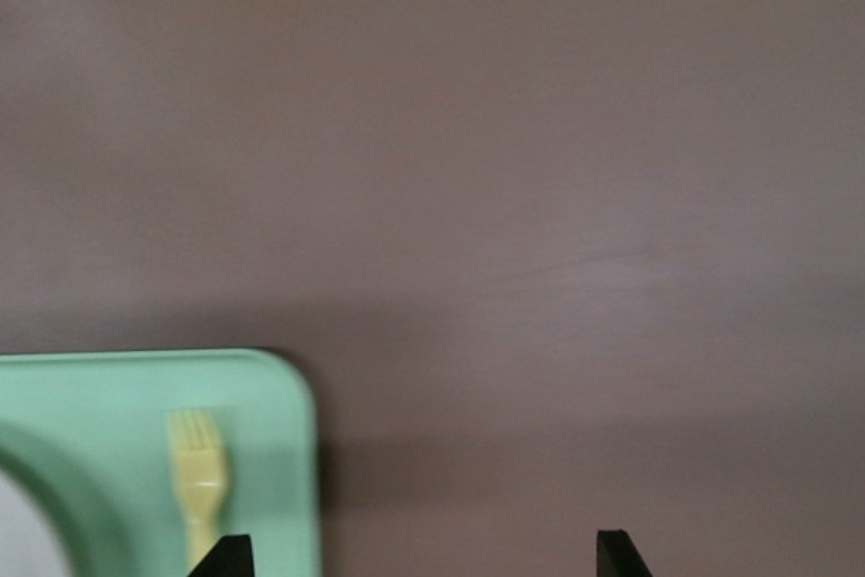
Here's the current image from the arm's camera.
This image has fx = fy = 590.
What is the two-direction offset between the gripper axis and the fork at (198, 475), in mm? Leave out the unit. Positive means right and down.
-125, 31
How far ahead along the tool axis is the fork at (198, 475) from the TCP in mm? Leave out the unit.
133
